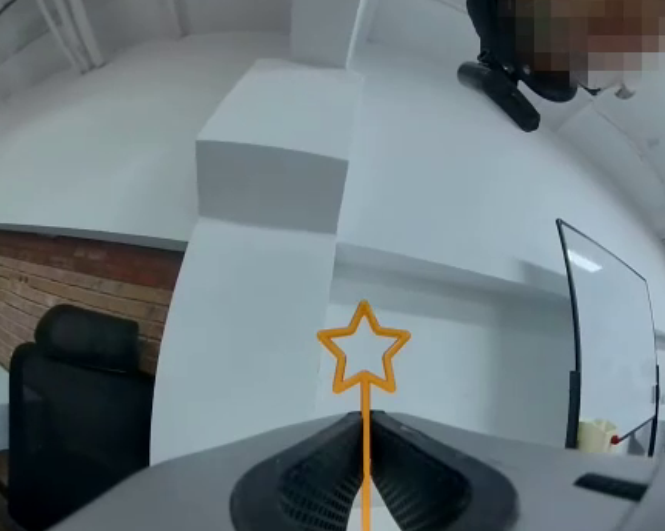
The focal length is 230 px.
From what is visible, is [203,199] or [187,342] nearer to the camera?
[187,342]

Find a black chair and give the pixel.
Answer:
(80, 390)

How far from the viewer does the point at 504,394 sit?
2.270ft

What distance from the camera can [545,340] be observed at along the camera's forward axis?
801 millimetres

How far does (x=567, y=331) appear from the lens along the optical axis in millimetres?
836

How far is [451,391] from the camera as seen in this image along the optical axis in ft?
2.241

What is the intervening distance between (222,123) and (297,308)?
529mm

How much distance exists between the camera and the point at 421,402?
26.04 inches

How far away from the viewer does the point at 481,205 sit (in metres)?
0.820

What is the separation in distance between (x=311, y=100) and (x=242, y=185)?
33.0 cm

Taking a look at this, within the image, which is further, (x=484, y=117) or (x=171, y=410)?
(x=484, y=117)

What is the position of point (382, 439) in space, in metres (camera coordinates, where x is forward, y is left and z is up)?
(0.082, -0.020, -0.075)

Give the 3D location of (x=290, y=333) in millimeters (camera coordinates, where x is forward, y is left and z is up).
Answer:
(537, 103, -160)

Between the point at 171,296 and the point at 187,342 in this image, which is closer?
the point at 187,342

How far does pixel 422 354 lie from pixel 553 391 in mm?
781

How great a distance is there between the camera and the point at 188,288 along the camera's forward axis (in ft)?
1.815

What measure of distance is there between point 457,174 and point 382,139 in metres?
0.337

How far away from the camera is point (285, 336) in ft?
1.748

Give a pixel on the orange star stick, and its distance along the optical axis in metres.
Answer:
(364, 351), 0.708 metres
